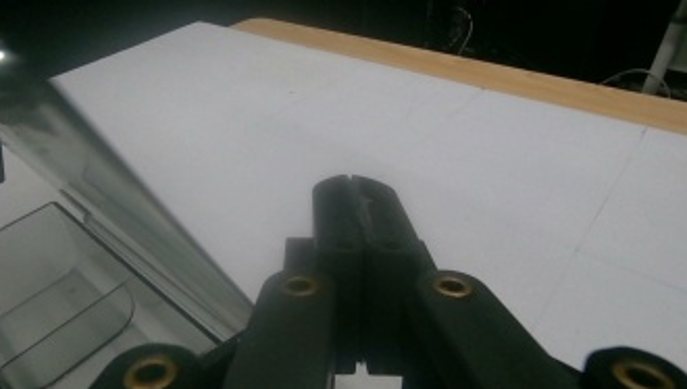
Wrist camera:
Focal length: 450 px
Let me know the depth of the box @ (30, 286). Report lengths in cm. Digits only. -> 22.9
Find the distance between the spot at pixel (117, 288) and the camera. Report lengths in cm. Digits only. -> 22.9
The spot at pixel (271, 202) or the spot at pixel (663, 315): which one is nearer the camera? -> spot at pixel (663, 315)
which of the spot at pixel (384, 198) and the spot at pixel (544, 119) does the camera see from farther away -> spot at pixel (544, 119)
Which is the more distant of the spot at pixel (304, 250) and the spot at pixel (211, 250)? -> spot at pixel (211, 250)
